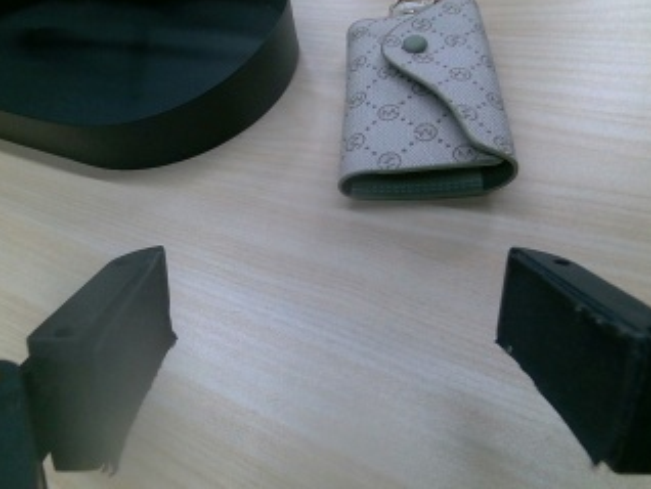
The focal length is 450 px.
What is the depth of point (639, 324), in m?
0.07
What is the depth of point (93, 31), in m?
0.30
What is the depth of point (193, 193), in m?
0.20
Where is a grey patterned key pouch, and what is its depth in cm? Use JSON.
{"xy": [428, 150], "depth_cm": 16.5}
